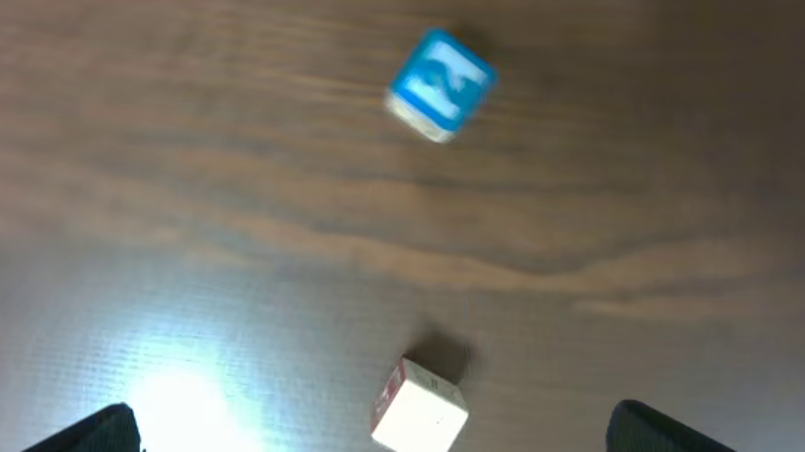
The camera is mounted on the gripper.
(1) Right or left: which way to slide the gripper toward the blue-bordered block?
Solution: Right.
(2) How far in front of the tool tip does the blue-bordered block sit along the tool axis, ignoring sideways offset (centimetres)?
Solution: 12.2 centimeters.
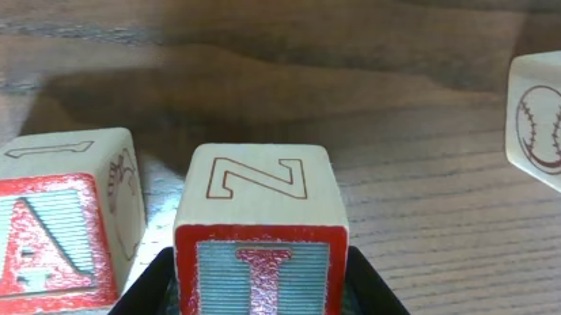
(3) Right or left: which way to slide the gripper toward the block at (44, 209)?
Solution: Left.
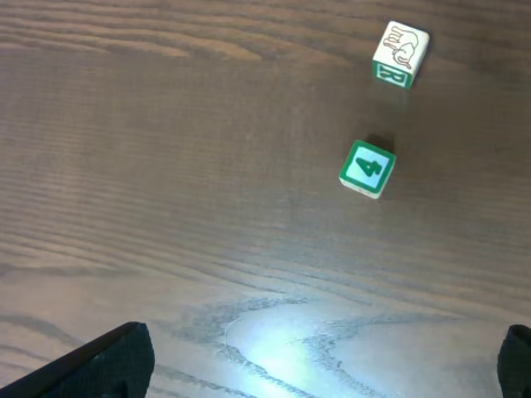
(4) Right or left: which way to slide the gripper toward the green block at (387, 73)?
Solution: Right.
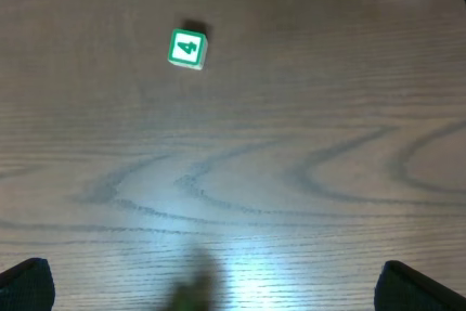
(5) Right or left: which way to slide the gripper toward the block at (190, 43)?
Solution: Left.
